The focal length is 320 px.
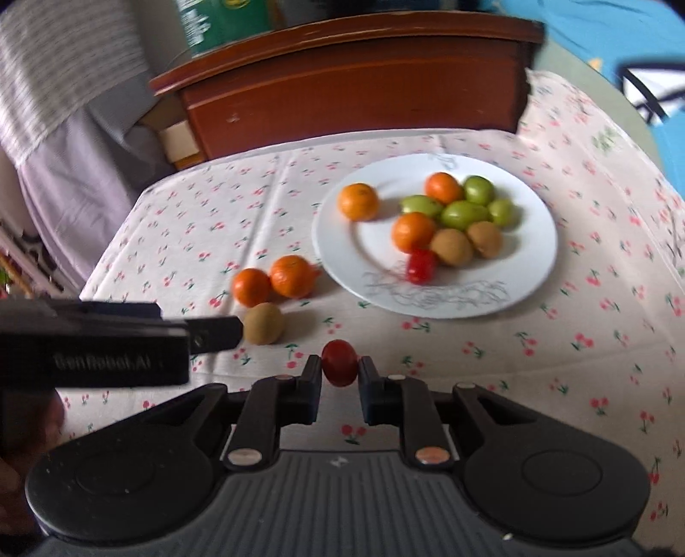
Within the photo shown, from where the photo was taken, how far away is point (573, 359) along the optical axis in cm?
15.7

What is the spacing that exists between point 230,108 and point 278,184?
13.1 centimetres

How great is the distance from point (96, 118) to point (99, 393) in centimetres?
49.5

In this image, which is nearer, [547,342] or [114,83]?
[547,342]

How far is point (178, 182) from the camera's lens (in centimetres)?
41.6

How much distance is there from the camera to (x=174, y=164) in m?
0.544

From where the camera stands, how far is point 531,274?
0.635 feet

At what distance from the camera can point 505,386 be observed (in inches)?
6.34

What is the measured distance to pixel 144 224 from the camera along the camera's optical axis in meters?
0.364

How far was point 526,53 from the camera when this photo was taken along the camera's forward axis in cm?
25.6

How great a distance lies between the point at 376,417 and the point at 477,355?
0.111 metres

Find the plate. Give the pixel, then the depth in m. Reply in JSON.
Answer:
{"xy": [526, 257], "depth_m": 0.207}

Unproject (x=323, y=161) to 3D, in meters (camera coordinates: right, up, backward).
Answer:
(-0.019, 0.151, -0.359)

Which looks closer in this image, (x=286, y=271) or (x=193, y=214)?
(x=286, y=271)

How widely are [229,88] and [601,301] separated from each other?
1.450ft

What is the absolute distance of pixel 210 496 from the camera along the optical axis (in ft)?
0.142

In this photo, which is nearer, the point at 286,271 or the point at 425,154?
the point at 286,271

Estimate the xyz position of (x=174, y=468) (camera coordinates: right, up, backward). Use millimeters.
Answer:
(-32, -35, -48)

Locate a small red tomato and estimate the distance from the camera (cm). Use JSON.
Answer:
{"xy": [339, 358], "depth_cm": 14.1}
